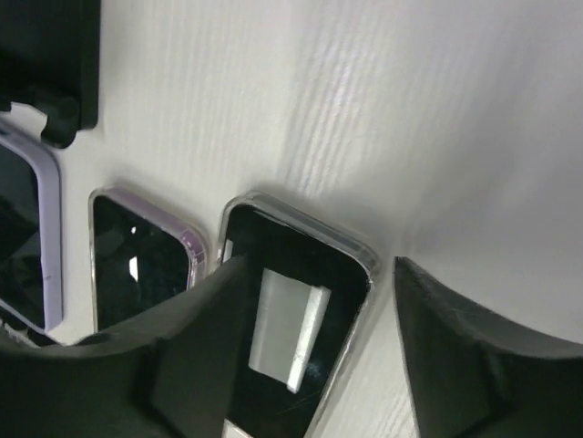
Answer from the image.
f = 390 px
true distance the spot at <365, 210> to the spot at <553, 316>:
3.1 inches
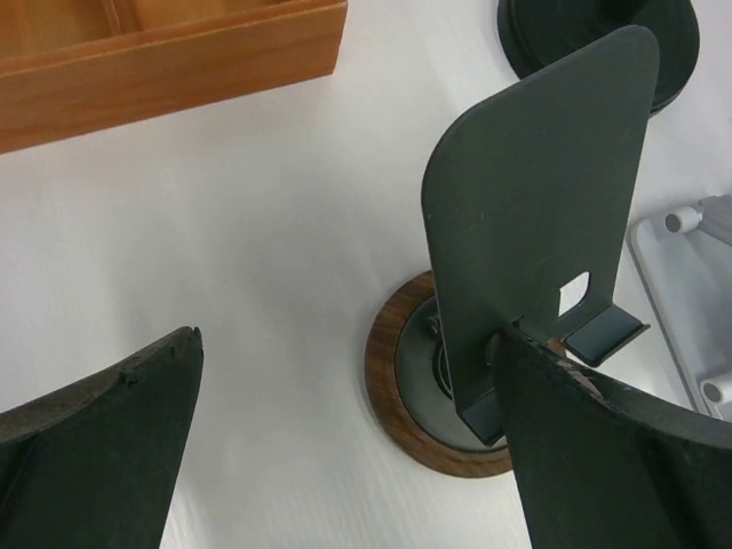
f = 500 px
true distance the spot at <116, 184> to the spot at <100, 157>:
0.6 inches
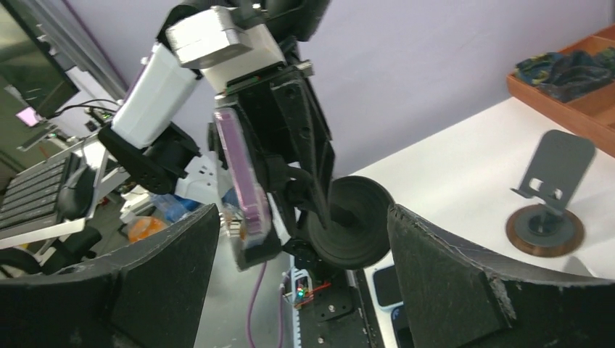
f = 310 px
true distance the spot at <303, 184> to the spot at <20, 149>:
205.4 inches
